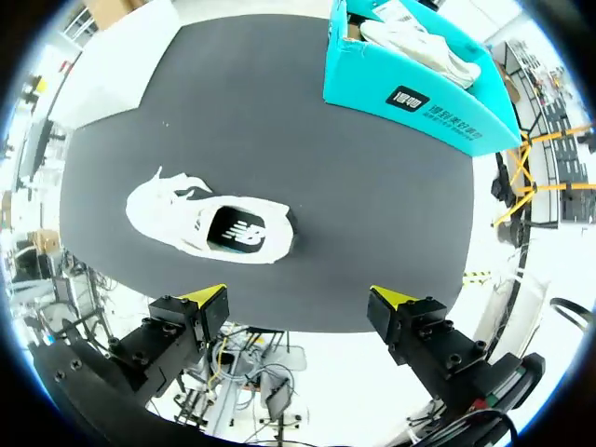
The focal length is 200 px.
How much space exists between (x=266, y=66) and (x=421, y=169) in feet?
1.169

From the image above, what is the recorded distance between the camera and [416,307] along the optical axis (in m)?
0.068

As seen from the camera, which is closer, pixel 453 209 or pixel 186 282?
pixel 186 282

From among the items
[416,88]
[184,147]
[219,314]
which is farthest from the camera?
[184,147]

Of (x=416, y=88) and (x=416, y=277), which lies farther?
(x=416, y=277)

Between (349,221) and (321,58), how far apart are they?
328mm

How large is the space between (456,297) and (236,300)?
49.7 cm

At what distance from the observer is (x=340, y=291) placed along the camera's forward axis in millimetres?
317

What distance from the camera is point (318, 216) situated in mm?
308

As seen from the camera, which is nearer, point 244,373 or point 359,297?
point 359,297

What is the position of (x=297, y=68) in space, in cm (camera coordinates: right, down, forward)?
(-0.4, -28.7, 29.4)

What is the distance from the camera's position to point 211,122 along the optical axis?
29.1cm

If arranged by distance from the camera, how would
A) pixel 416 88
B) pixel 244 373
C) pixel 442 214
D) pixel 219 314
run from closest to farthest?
1. pixel 219 314
2. pixel 416 88
3. pixel 442 214
4. pixel 244 373

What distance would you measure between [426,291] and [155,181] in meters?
0.568

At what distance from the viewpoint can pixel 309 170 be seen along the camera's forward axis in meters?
0.304

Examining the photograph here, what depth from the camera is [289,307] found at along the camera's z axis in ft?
1.028

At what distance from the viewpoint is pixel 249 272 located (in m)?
0.306

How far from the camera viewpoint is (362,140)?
12.08 inches

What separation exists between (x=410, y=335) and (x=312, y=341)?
1275mm

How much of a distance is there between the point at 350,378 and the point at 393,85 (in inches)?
68.26

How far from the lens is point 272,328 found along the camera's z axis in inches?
12.36

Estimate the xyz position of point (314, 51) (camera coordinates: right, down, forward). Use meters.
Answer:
(0.030, -0.343, 0.294)

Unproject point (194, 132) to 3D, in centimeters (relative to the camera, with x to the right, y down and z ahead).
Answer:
(-18.7, -15.4, 28.9)
